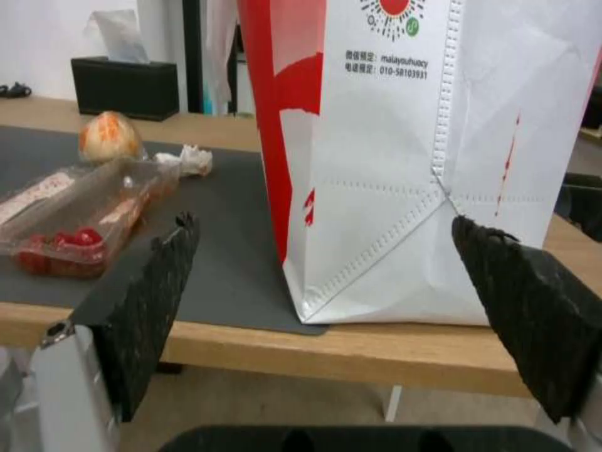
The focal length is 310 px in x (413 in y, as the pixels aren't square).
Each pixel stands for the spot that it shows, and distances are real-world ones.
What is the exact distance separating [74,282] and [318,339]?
22.2cm

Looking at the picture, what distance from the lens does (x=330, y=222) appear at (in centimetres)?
23.5

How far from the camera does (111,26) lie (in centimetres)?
68.5

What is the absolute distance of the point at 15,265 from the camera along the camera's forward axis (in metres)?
0.280

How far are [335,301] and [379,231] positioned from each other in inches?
2.24

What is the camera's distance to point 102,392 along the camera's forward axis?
0.220 feet

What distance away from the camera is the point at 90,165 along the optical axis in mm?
452

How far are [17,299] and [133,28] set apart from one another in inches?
23.58

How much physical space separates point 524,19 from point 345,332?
21.1 cm

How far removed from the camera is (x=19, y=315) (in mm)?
243

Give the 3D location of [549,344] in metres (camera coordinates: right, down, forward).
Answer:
(0.064, 0.023, 0.079)

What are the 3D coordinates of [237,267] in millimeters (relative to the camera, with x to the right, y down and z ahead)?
(-66, 33, 315)

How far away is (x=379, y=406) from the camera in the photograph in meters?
1.178

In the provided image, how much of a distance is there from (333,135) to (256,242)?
0.166 meters

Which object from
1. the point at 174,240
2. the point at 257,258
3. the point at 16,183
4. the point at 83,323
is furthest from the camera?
the point at 16,183

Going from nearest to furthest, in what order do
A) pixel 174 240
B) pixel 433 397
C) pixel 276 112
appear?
pixel 174 240, pixel 276 112, pixel 433 397

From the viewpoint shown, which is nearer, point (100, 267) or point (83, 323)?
point (83, 323)

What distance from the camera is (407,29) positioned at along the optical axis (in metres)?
0.202

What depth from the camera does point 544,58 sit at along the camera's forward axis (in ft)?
0.686

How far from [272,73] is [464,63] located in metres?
0.138

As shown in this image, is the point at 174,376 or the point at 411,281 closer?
the point at 411,281

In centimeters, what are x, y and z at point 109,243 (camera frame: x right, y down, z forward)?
(-17.5, 1.3, 27.7)

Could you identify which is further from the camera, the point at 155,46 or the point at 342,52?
the point at 155,46
